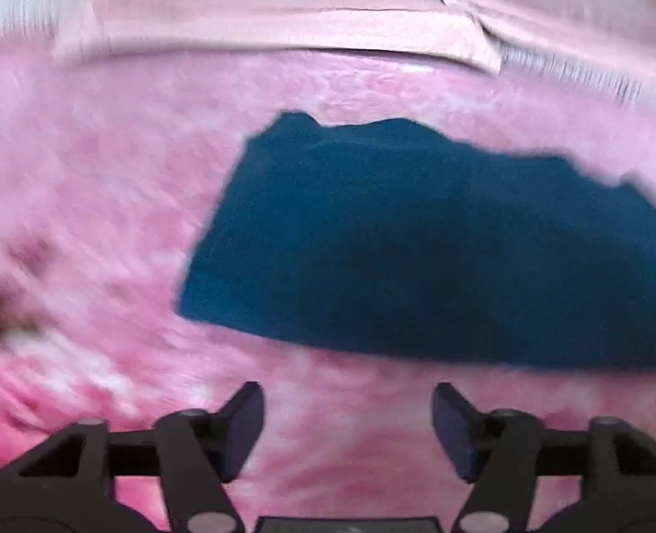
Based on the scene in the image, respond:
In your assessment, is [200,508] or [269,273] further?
[269,273]

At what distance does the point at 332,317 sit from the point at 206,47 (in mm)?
595

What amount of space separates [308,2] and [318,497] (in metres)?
0.69

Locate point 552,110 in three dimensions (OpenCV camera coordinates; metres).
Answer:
(0.362, -0.260, 0.670)

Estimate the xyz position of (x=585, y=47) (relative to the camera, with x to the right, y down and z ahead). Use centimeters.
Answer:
(48.9, -42.9, 73.0)

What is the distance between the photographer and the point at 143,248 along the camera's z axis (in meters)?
0.33

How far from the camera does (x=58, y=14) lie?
2.266 ft

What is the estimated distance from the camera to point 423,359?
26.5 centimetres

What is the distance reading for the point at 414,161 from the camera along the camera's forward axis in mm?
379

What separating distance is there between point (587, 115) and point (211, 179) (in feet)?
2.12

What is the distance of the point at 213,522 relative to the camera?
0.06 m

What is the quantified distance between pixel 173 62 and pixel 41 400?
59.2cm

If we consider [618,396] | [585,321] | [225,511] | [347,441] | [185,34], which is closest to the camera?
[225,511]

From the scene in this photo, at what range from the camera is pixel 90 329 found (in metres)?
0.26

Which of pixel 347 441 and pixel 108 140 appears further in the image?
pixel 108 140

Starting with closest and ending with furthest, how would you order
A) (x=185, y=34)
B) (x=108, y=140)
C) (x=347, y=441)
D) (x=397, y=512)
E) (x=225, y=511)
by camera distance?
1. (x=225, y=511)
2. (x=397, y=512)
3. (x=347, y=441)
4. (x=108, y=140)
5. (x=185, y=34)

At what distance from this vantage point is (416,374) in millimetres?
258

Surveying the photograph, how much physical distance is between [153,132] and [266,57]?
0.954 feet

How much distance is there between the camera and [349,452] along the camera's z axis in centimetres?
22.1

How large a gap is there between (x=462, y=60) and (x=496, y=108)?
0.475 feet

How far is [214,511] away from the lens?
63 mm

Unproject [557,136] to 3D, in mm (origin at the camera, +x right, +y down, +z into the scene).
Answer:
(321, -187, 588)
